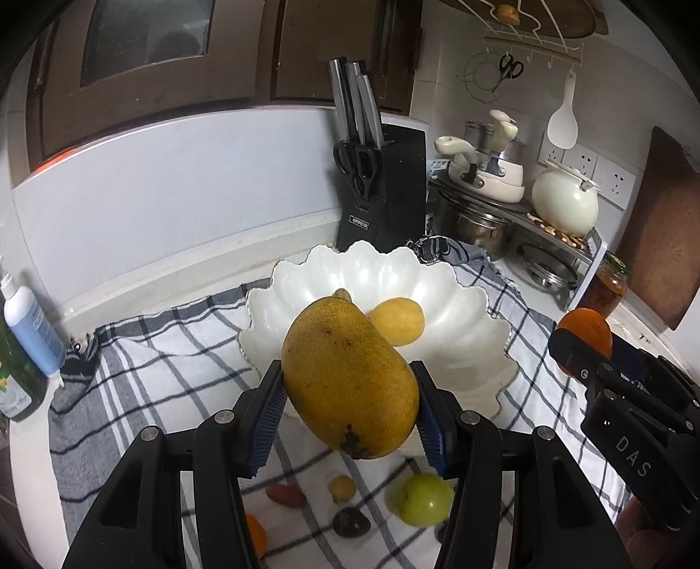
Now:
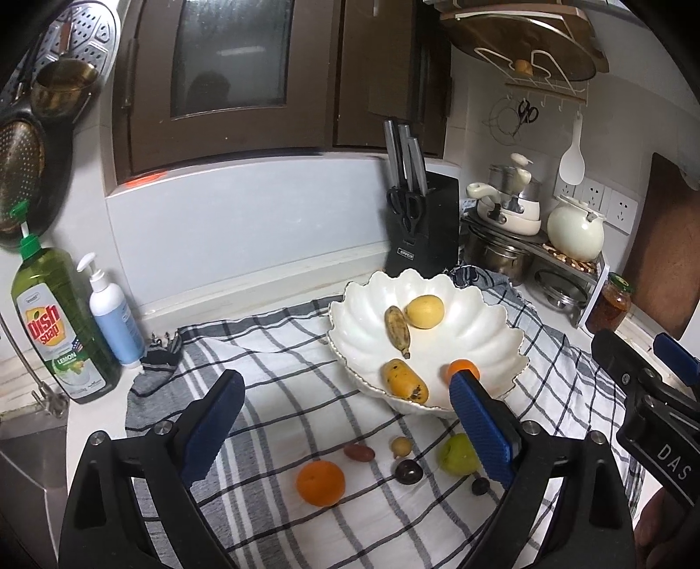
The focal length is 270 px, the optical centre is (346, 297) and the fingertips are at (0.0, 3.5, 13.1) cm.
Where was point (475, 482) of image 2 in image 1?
[442, 531]
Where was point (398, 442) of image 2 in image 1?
[338, 483]
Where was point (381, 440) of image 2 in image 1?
[316, 477]
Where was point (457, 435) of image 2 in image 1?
[417, 478]
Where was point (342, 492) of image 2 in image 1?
[265, 545]
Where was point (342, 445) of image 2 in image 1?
[265, 484]
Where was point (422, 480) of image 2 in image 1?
[371, 532]
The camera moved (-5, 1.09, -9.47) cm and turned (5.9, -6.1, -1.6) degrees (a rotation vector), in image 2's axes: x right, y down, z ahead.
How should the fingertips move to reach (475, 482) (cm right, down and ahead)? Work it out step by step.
Same point in image 1: (442, 531)
Lens distortion: too large to triangulate
Estimated depth ≈ 21.5 cm
Right of the camera ≈ 13.8 cm
Down from the camera ≈ 19.9 cm
From the fingertips = (right, down, depth) - fingertips = (13.8, 19.9, 21.5) - (0.0, 3.5, 13.1) = (13.8, 16.4, 8.4) cm
Is that point where the fingertips would close? no
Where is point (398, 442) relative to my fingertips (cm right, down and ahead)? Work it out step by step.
Same point in image 1: (338, 483)
Lens distortion: too large to triangulate
Estimated depth ≈ 25.6 cm
Right of the camera ≈ 5.6 cm
Down from the camera ≈ 15.5 cm
From the fingertips = (right, down, depth) - fingertips = (5.6, 15.5, 25.6) - (0.0, 3.5, 13.1) = (5.6, 12.0, 12.5) cm
Is that point where the fingertips would close? no
